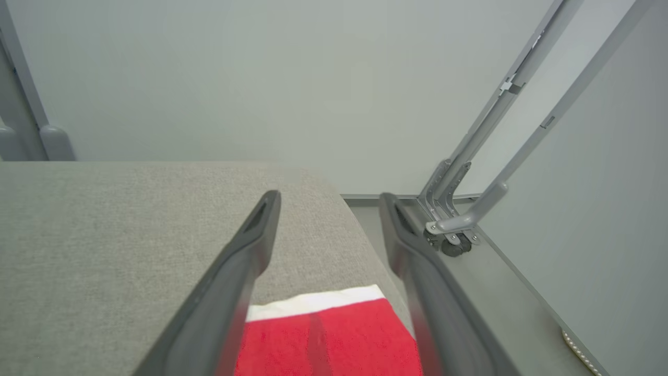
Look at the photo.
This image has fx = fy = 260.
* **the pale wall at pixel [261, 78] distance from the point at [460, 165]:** 708 millimeters
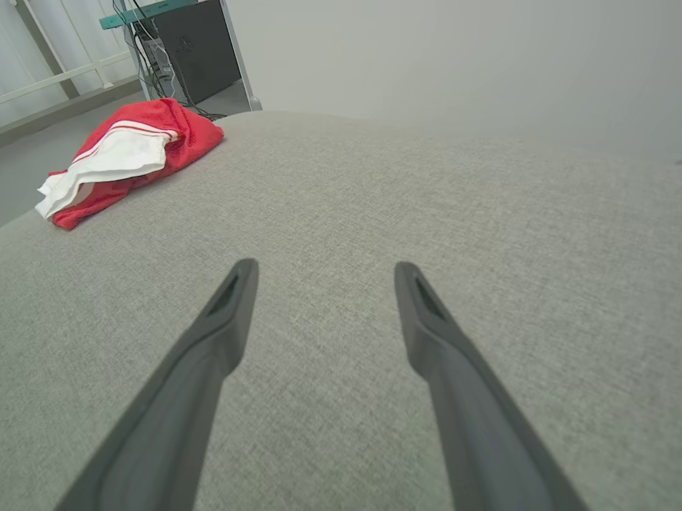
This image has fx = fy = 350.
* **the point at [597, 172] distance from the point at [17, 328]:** 418 millimeters
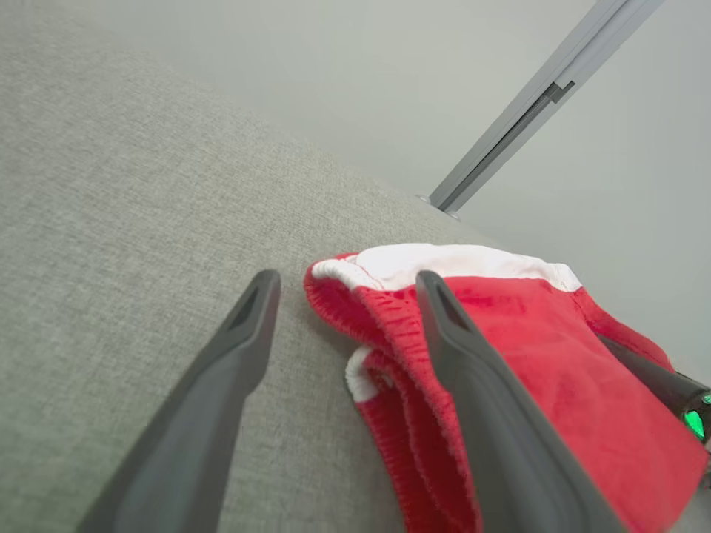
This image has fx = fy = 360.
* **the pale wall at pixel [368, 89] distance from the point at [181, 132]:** 393 millimeters
